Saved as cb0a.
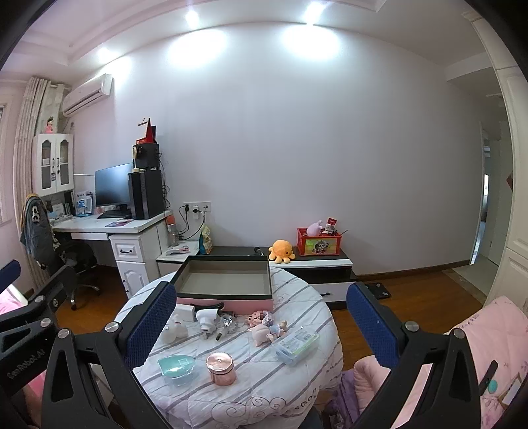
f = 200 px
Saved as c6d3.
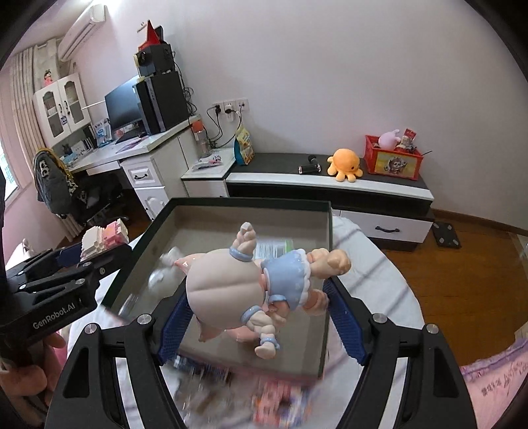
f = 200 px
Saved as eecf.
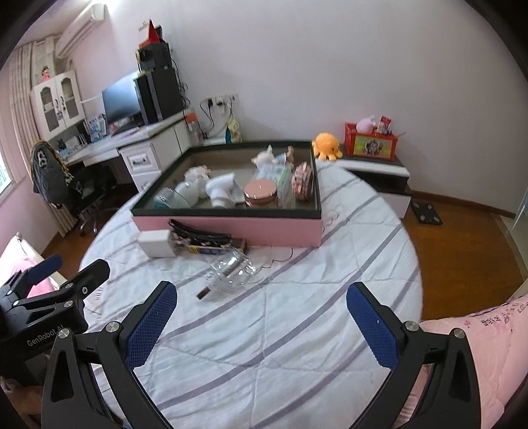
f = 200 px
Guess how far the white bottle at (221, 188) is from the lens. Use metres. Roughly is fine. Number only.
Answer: 0.30
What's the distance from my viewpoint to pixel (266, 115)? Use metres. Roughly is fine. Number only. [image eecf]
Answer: 1.26
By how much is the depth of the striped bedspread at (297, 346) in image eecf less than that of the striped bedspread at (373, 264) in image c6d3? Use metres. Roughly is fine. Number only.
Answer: 0.09
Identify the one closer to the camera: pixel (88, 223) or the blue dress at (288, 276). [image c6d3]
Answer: blue dress at (288, 276)
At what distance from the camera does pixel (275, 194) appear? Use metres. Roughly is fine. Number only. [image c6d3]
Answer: 1.10
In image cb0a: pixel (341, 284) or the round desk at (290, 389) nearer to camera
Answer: round desk at (290, 389)
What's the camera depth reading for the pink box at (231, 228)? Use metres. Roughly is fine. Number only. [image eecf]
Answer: 0.25
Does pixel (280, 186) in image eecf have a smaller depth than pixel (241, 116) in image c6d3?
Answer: yep
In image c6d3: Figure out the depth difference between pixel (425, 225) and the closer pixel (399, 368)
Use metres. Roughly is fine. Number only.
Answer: 0.74
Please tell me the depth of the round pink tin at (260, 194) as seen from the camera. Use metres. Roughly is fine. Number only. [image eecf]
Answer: 0.26
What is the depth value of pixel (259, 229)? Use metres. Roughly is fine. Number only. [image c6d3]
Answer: 0.34
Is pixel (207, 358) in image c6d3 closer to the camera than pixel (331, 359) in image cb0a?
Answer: yep
